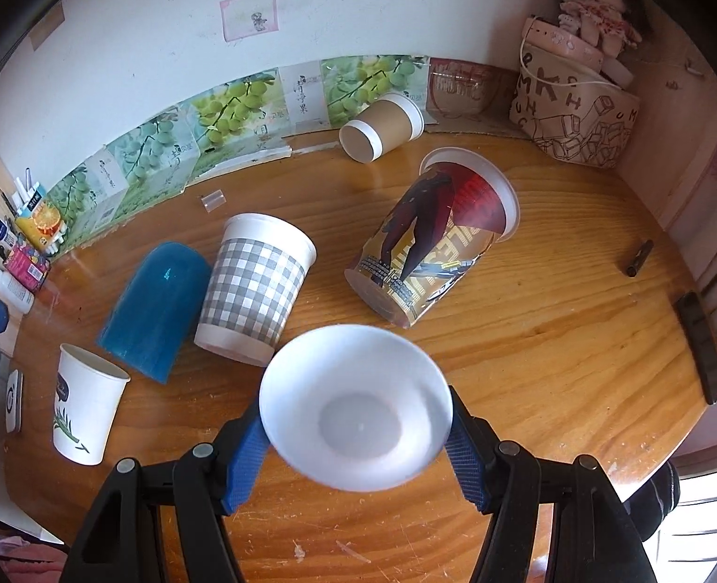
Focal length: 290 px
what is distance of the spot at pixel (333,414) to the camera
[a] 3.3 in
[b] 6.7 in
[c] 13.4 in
[a] 3.3 in
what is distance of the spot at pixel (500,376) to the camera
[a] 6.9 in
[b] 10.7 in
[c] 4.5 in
[a] 6.9 in
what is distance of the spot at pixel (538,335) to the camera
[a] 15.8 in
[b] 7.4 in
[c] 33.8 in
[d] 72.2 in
[b] 7.4 in
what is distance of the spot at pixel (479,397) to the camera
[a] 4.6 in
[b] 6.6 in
[b] 6.6 in
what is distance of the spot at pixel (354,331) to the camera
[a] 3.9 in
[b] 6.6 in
[a] 3.9 in
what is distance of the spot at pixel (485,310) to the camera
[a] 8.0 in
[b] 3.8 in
[a] 8.0 in
